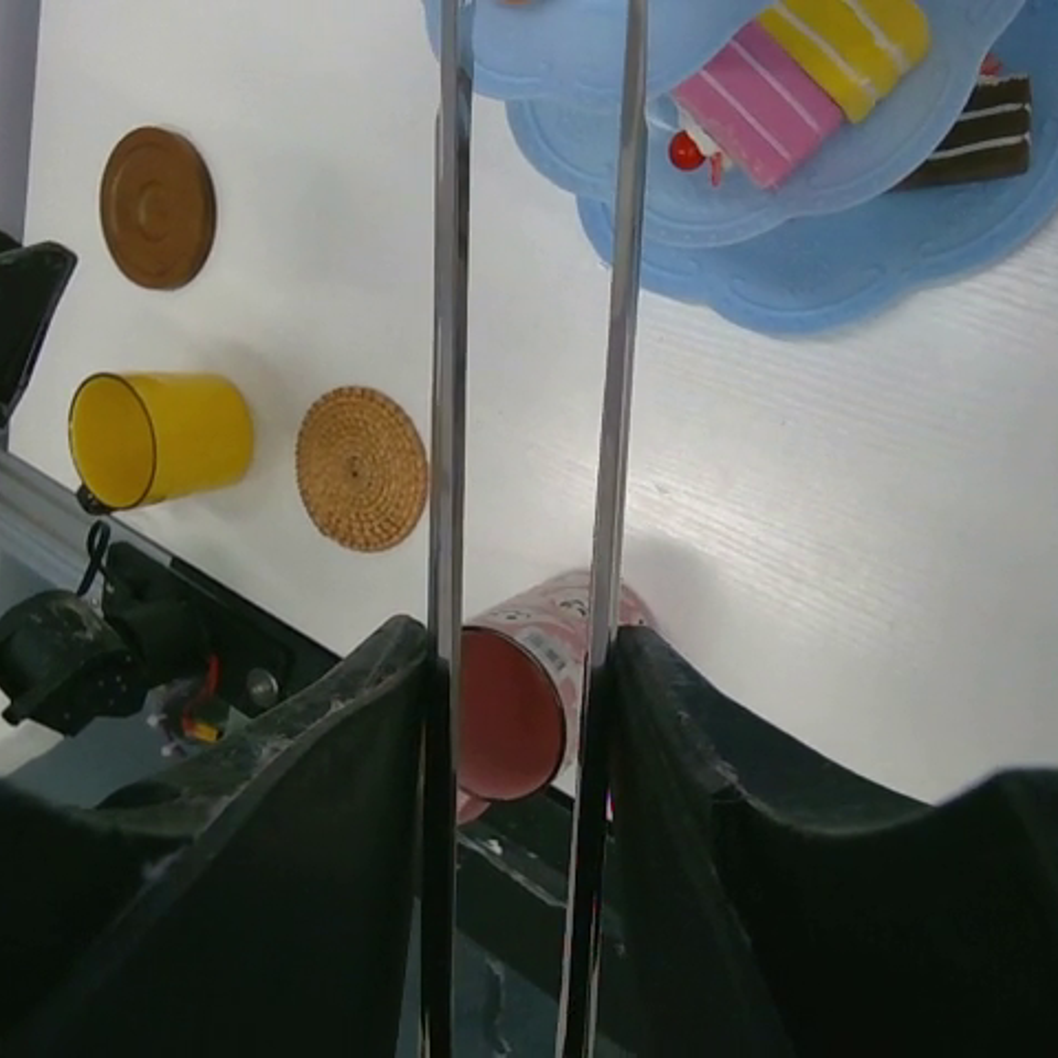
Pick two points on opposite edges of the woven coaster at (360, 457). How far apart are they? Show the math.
True span ≈ 10.5 cm
Edge pixels: (361, 389), (361, 549)
Span in the image = 549 - 389 = 160 px
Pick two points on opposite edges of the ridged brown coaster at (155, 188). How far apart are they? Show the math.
True span ≈ 10.6 cm
Edge pixels: (157, 128), (157, 287)
Span in the image = 287 - 128 = 159 px
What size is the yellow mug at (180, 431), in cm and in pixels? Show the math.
True span ≈ 11.5 cm
Edge pixels: (70, 447), (249, 421)
Span in the image = √((249 - 70)² + (447 - 421)²) = 181 px
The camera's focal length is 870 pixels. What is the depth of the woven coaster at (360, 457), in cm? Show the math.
Distance = focal length · true span / span in the image = 870 · 10.5 / 160 = 57.1 cm
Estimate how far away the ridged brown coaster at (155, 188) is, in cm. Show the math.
Distance = focal length · true span / span in the image = 870 · 10.6 / 159 = 58.0 cm
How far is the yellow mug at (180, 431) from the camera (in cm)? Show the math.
Distance = focal length · true span / span in the image = 870 · 11.5 / 181 = 55.3 cm
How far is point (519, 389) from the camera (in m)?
0.50
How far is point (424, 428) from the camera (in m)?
0.53
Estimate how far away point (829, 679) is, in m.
0.44
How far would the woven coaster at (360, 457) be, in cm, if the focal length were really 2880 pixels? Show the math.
Distance = focal length · true span / span in the image = 2880 · 10.5 / 160 = 189.0 cm
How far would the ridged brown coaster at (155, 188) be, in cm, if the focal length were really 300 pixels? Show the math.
Distance = focal length · true span / span in the image = 300 · 10.6 / 159 = 20.0 cm
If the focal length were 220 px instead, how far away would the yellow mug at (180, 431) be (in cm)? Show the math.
Distance = focal length · true span / span in the image = 220 · 11.5 / 181 = 14.0 cm
